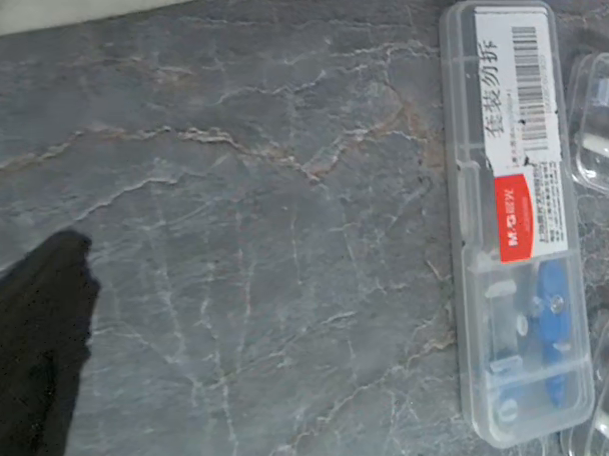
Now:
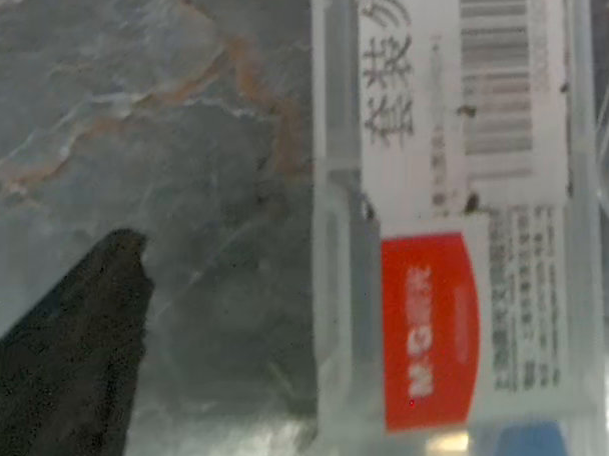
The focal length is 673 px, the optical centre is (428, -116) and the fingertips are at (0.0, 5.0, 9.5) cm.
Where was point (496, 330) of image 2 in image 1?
[538, 216]
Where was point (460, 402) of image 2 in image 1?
[527, 248]
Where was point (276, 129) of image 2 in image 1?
[425, 145]
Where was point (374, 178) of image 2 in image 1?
[490, 150]
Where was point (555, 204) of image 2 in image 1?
[556, 161]
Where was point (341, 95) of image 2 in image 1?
[474, 116]
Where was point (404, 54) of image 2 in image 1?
[497, 97]
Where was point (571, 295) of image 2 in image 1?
[565, 200]
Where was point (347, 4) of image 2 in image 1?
[475, 77]
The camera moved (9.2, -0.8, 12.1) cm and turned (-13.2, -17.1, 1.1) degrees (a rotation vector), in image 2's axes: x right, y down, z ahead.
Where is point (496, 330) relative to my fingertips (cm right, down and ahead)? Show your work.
In image 1: (538, 216)
Lens distortion: small
Corrected for the turn = (538, 216) rotated by (13.2, 17.1, -1.1) degrees = (748, 57)
Shift in y = 57 - 330 = -273 px
Pixels from centre = 57 - (-116) = 173 px
Depth = (focal length * move down - pixels from centre * move ahead) / shift = (673 * (-0.8) - 173 * 12.1) / (-273) = (-538.4 - 2093.3) / (-273) = -2631.7 / (-273) = 9.6 cm
Right of the camera: about 1.0 cm
Down from the camera: about 6.0 cm
Offset = (right, down, depth) - fingertips = (1.0, 6.0, 9.6) - (0.0, 5.0, 9.5) = (1.0, 1.0, 0.1) cm
Between the fingers? yes
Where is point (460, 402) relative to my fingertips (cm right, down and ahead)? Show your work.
In image 1: (527, 248)
Lens distortion: small
Corrected for the turn = (527, 248) rotated by (13.2, 17.1, -1.1) degrees = (734, 85)
Shift in y = 85 - 402 = -317 px
Pixels from centre = 85 - (-116) = 201 px
Depth = (focal length * move down - pixels from centre * move ahead) / shift = (673 * (-0.8) - 201 * 12.1) / (-317) = (-538.4 - 2432.1) / (-317) = -2970.5 / (-317) = 9.4 cm
Right of the camera: about 0.4 cm
Down from the camera: about 6.8 cm
Offset = (right, down, depth) - fingertips = (0.4, 6.8, 9.4) - (0.0, 5.0, 9.5) = (0.4, 1.8, -0.1) cm
Between the fingers? maybe
